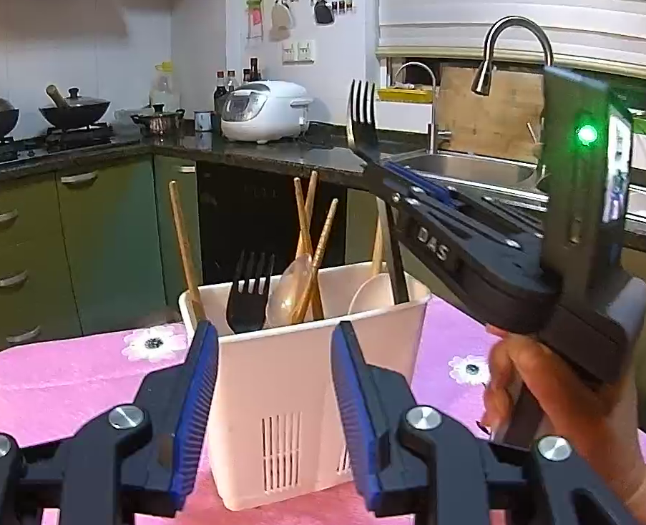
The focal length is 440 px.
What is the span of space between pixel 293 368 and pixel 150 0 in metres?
2.29

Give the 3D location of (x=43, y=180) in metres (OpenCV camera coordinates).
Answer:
(-0.920, -0.261, 1.229)

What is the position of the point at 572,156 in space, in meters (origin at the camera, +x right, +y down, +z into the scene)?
(0.096, -0.038, 0.144)

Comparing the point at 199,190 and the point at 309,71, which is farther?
the point at 309,71

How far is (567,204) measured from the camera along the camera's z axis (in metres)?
0.15

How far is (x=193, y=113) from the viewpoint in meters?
2.02

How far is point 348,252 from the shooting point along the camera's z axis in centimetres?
110.7

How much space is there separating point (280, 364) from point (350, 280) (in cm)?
9.3

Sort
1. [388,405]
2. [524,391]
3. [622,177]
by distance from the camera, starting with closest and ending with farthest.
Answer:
[388,405] → [622,177] → [524,391]

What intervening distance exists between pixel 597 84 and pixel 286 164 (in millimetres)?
1038

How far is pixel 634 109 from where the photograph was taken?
1049mm

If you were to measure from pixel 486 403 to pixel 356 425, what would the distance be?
15.5 cm

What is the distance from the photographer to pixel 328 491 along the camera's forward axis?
30.0 cm

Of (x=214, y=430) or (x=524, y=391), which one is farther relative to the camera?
(x=214, y=430)

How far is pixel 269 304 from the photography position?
0.28 m

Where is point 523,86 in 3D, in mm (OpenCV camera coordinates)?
(646, -534, 1204)

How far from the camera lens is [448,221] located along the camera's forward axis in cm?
19.0

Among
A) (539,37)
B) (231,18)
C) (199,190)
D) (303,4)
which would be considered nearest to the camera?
(539,37)

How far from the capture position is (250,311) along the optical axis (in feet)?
0.89

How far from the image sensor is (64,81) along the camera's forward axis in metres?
1.62

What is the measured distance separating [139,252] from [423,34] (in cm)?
136.2

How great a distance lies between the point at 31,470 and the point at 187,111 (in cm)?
222.5

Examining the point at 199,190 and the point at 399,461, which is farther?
the point at 199,190
